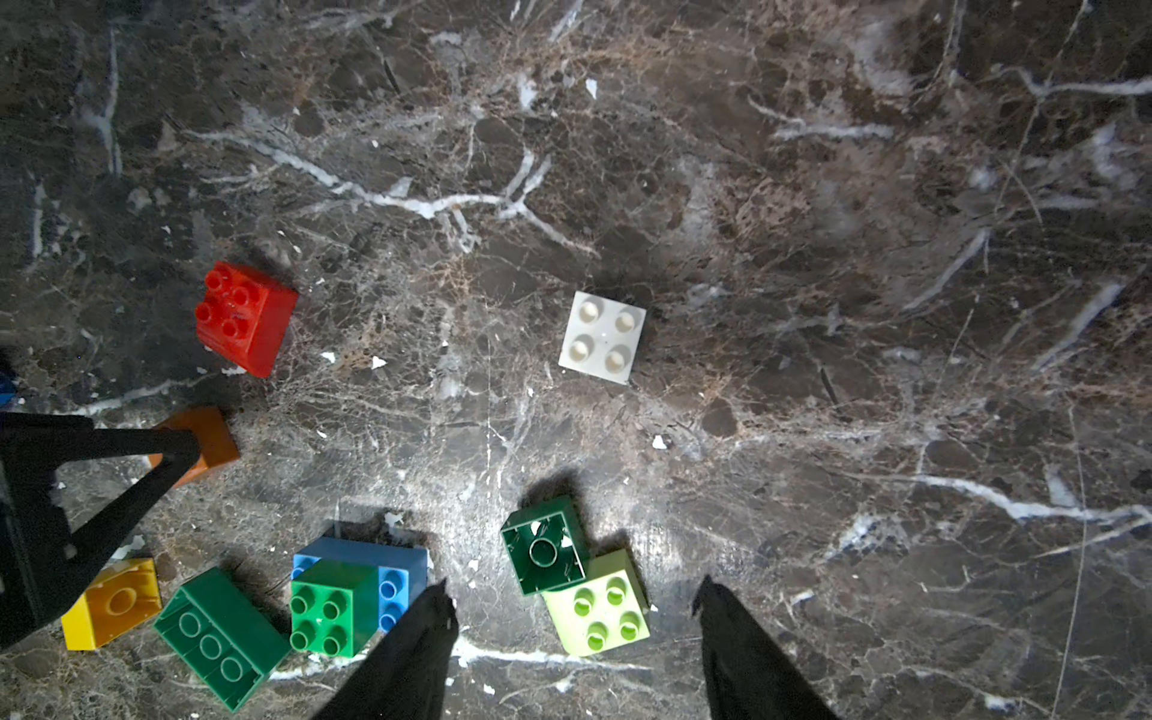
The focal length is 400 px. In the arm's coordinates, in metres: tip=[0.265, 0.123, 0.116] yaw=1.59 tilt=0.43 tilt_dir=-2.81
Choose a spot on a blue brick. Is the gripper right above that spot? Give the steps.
Blue brick: at (402, 563)
Where the gripper would land: (603, 467)
Error right in the image ~ -0.100 m
Error up in the image ~ -0.048 m
Image right, in the arm's axes = (cos(yaw), sin(yaw)) = (cos(1.59), sin(1.59)) = (-0.019, 1.000)
Image up, in the arm's axes = (-sin(yaw), cos(yaw)) = (-1.000, -0.019)
Move = error right * image right + error up * image up = -0.100 * (-0.019, 1.000) + (-0.048) * (-1.000, -0.019) = (0.050, -0.099) m
Goal = tip + move = (0.265, 0.123) + (0.050, -0.099) = (0.315, 0.024) m
Length of the move = sqrt(0.050**2 + (-0.099)**2) = 0.111 m
Lined up (within 0.02 m)? 0.111 >= 0.02, so no
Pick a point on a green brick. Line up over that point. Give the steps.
Green brick: at (597, 611)
Where the gripper would land: (603, 467)
Error right in the image ~ 0.000 m
Error up in the image ~ -0.058 m
Image right, in the arm's axes = (cos(yaw), sin(yaw)) = (cos(1.59), sin(1.59)) = (-0.019, 1.000)
Image up, in the arm's axes = (-sin(yaw), cos(yaw)) = (-1.000, -0.019)
Move = error right * image right + error up * image up = 0.000 * (-0.019, 1.000) + (-0.058) * (-1.000, -0.019) = (0.058, 0.001) m
Goal = tip + move = (0.265, 0.123) + (0.058, 0.001) = (0.323, 0.124) m
Length of the move = sqrt(0.058**2 + 0.001**2) = 0.058 m
Lined up before the move (within 0.02 m)? 0.058 >= 0.02, so no
